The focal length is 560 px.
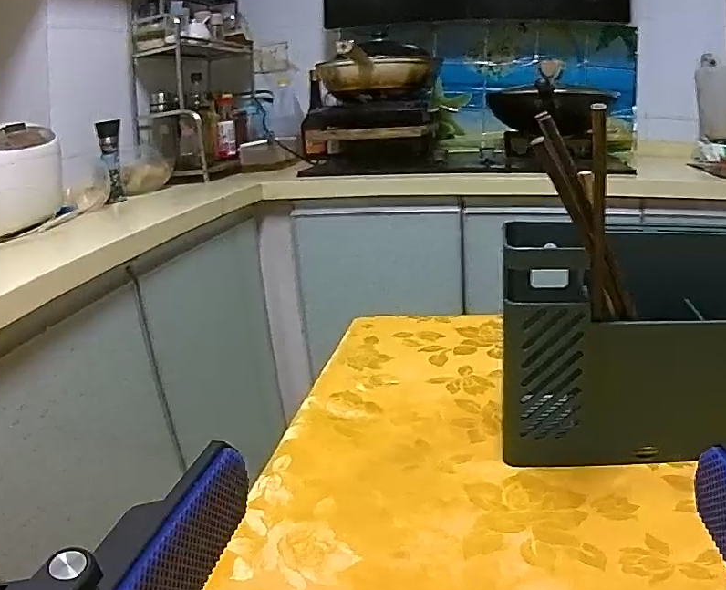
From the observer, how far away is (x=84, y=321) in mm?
698

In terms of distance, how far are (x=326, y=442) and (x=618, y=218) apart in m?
0.838

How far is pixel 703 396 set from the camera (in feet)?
1.087

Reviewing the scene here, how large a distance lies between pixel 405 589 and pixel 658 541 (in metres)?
0.156

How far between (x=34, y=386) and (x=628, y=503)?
642mm

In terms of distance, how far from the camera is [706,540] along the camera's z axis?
274mm

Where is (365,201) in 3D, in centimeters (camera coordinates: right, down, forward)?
(0.2, -19.3, 115.3)

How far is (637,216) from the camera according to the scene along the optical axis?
3.330 ft

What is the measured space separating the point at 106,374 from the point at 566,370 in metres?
0.640

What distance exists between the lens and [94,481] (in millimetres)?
689

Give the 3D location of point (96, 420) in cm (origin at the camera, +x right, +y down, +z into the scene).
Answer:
(-37.7, 17.0, 70.9)

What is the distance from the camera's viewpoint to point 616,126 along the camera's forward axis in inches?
57.12

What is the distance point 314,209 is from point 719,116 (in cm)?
111.7

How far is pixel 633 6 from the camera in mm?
1327

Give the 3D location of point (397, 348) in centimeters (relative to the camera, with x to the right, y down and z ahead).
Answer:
(3.6, 5.7, 60.0)

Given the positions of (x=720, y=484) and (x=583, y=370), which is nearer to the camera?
(x=720, y=484)

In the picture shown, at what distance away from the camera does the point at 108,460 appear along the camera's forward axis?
0.724m

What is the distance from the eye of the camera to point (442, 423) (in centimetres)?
45.2

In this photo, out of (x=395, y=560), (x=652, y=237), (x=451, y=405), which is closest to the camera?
(x=395, y=560)

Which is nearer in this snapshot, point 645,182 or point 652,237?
point 652,237

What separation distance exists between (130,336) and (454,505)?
0.614 metres

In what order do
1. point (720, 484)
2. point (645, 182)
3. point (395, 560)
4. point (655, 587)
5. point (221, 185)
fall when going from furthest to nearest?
point (221, 185) → point (645, 182) → point (395, 560) → point (655, 587) → point (720, 484)
